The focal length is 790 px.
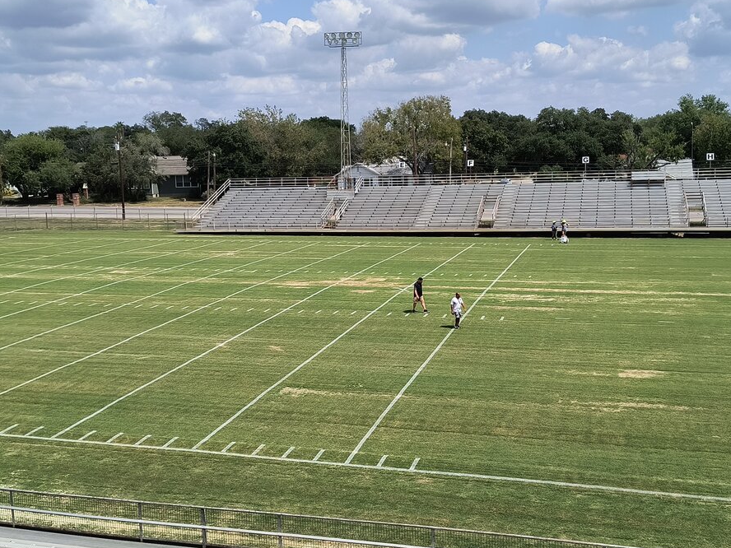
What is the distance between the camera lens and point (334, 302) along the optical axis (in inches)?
1233

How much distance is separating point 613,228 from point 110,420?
4445cm

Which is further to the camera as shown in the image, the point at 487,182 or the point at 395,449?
the point at 487,182

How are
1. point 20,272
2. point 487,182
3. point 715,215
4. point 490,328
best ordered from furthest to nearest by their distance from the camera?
point 487,182, point 715,215, point 20,272, point 490,328

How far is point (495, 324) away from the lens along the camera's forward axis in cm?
2681

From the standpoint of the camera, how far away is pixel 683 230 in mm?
53069

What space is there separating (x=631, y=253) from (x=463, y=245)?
1093 cm

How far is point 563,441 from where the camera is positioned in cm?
1619

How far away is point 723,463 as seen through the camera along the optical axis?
1475cm

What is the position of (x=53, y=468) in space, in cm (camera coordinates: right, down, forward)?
(-601, 376, 1572)

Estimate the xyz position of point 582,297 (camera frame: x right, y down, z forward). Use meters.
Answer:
(8.61, 0.93, 31.22)

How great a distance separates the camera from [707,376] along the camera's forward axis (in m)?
20.2

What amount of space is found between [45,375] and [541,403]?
13.4 meters

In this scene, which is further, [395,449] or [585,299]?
[585,299]

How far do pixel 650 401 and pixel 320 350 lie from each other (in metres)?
9.68

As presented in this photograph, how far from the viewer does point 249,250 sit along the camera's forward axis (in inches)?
1979

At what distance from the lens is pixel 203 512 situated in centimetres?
1143

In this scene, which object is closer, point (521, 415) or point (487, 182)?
point (521, 415)

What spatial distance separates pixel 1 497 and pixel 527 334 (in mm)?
16002

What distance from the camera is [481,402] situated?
1882 cm

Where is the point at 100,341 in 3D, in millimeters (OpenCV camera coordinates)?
(-8491, 2137, 25843)

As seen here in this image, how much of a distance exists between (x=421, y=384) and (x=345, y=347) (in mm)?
4389

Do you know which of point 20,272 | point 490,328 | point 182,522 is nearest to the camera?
point 182,522
